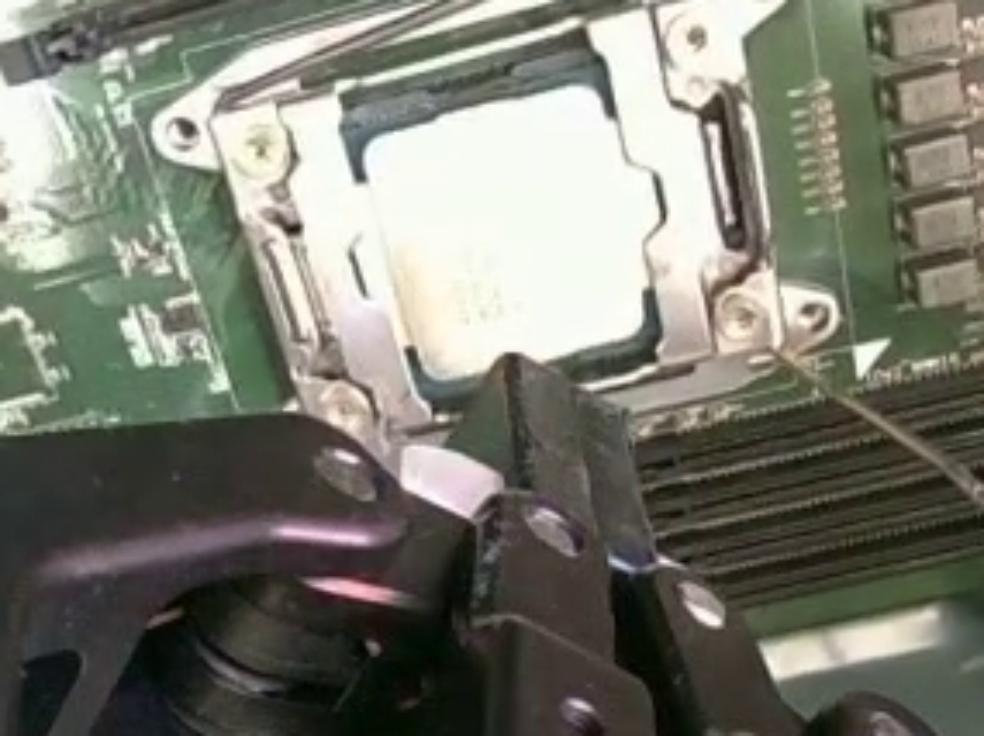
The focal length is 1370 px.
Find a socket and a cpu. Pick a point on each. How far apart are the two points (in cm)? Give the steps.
Socket: pixel (271, 209), depth ≈ 22.6 cm
Cpu: pixel (502, 247), depth ≈ 22.4 cm
Gap in the image plane ≈ 3.9 cm
Depth gap = 22.6 - 22.4 = 0.2 cm
Total distance = sqrt(gap in the image plane^2 + depth gap^2) = sqrt(3.9^2 + 0.2^2) = 3.9 cm
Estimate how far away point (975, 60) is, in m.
0.22
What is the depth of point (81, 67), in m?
0.22
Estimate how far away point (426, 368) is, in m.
0.23
